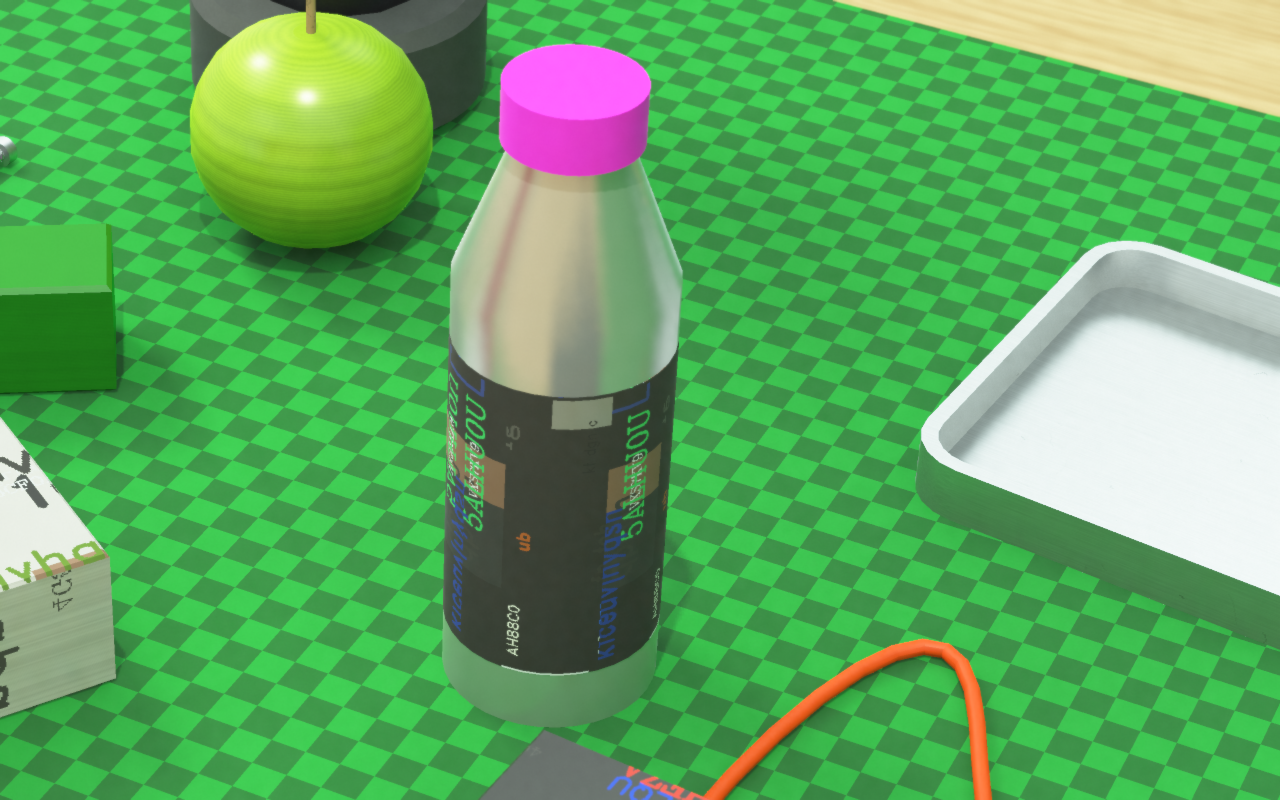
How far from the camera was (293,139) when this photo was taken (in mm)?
849

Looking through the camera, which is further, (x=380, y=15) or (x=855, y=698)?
(x=380, y=15)

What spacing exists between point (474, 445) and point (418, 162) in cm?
18.6

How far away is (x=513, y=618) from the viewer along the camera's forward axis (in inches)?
28.29

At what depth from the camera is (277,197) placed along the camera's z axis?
85.5cm

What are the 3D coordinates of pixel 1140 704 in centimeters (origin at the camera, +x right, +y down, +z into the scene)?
(11.3, 6.9, 75.2)

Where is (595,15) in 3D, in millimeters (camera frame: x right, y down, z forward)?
(-13, -115, 999)

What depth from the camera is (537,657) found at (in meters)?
0.723

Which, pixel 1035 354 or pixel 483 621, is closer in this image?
pixel 483 621

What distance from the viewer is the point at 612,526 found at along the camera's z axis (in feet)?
2.317

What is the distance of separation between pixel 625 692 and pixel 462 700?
36 mm

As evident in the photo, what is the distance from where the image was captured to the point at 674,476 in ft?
2.666

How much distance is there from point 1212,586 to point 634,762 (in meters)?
0.145

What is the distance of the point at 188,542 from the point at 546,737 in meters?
0.186

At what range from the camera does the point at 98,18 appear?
0.982 meters

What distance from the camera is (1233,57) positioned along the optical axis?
7.810 ft

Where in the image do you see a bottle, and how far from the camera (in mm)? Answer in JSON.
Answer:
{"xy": [560, 402], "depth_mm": 684}

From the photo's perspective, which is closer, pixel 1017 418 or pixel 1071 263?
pixel 1017 418
